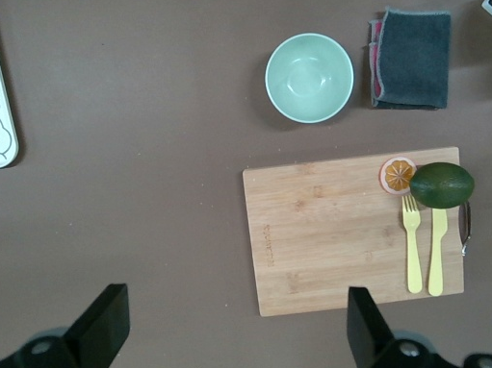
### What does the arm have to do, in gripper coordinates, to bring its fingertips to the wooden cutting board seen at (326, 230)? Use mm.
Right: 108 millimetres / down: 95 millimetres / forward: 399 millimetres.

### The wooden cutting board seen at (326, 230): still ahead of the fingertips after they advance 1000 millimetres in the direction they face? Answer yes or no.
No.

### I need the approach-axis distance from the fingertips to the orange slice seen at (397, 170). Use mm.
393 millimetres.

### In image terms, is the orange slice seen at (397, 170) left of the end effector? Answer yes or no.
No.

